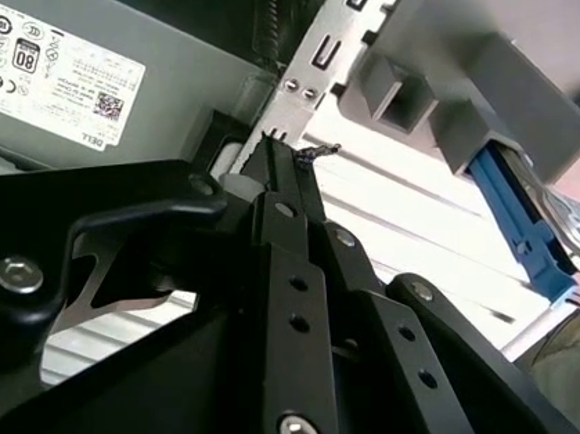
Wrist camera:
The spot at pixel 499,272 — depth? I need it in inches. 18.9 in
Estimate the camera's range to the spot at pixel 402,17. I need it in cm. 34.0 cm
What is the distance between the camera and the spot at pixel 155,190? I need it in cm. 10.4 cm
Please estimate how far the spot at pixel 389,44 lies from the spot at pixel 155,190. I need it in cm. 28.2 cm
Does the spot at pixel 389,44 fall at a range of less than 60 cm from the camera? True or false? true
